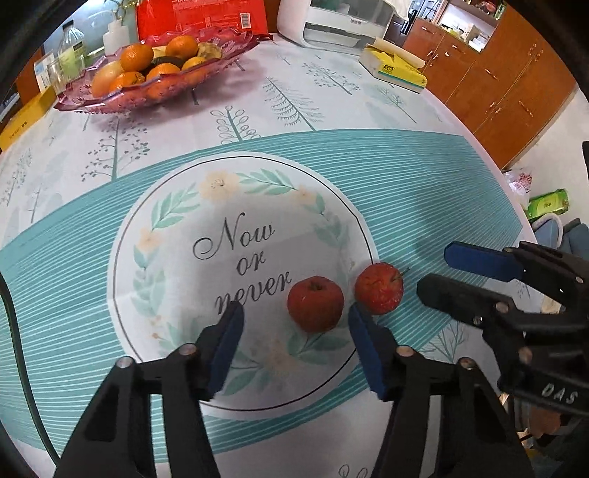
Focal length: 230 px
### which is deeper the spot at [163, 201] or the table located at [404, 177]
the table located at [404, 177]

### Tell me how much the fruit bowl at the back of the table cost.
I can't tell what the bowl cost from a photo.

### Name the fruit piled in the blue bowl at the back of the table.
The bowl is pink or red, not blue; it holds what look like oranges or mandarins.

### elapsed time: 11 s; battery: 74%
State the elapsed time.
11 s

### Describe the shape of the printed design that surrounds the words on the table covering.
The design around the words is a circle.

